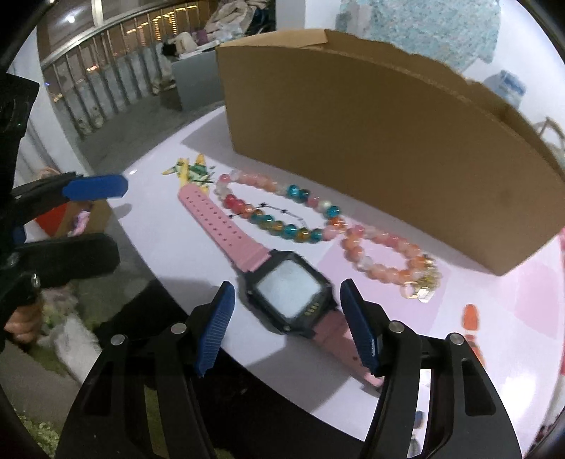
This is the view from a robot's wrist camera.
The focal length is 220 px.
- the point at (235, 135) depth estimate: 0.188 m
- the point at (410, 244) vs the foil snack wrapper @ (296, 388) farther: not in view
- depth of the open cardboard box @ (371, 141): 0.122 m
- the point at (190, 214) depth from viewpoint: 0.168 m
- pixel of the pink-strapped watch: (226, 229)
